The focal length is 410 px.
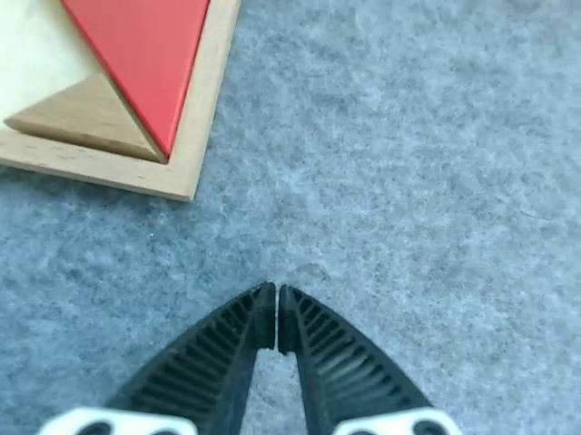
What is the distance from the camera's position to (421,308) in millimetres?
147

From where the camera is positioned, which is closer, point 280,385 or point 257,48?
point 280,385

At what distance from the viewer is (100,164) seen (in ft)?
0.430

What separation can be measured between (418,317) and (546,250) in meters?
0.058

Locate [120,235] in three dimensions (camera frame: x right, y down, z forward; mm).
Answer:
(-60, 6, 137)

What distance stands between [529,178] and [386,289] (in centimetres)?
7.5

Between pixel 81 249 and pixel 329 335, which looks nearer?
pixel 329 335

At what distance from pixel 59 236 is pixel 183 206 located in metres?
0.040

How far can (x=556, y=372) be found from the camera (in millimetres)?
149

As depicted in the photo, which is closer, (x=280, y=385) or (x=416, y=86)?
(x=280, y=385)

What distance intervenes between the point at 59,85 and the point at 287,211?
8.7 centimetres

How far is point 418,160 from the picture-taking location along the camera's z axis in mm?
158

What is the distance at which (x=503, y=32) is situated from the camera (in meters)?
0.177

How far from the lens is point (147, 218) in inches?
5.47

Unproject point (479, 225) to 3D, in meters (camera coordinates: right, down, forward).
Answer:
(0.068, 0.003, 0.156)

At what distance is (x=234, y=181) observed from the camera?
0.479ft

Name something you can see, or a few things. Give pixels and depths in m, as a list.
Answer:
- tray [195,146]: 0.137 m

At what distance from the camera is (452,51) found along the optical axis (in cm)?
17.1
